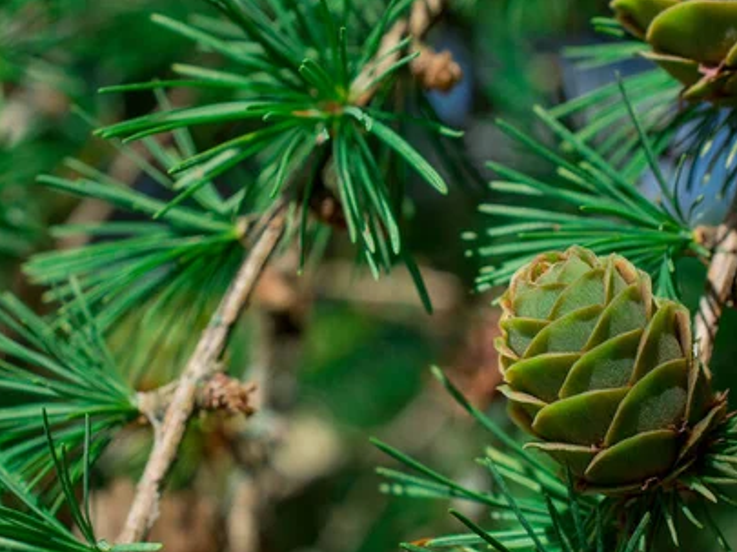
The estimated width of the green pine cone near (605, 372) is 2.1 centimeters.
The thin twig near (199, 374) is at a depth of 19.0 centimeters.
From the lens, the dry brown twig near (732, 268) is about 18.0 centimeters away.
